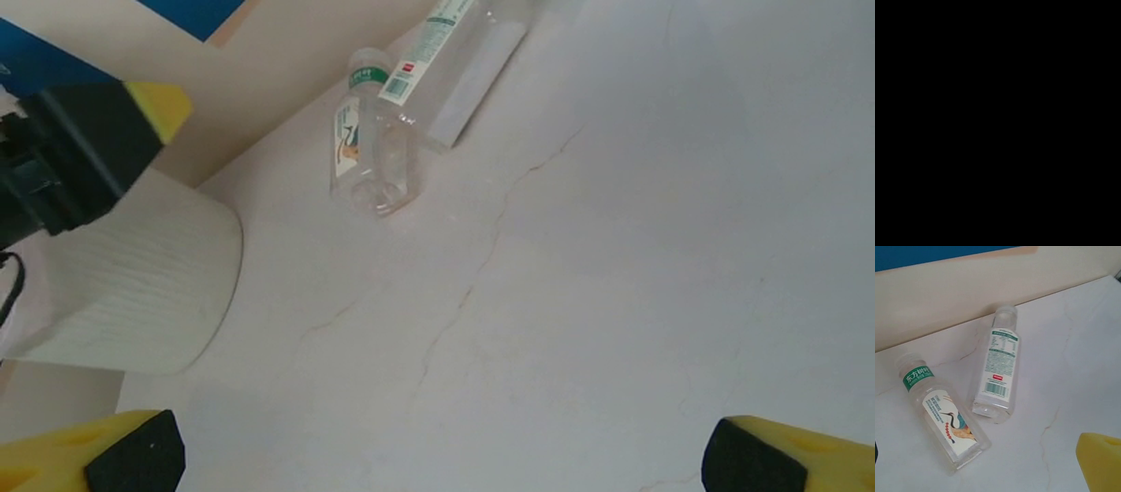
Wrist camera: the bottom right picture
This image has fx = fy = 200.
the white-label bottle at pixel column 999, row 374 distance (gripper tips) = 16.8 cm
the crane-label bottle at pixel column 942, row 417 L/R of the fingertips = Left
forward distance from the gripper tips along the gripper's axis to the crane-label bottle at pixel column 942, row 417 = 11.0 cm
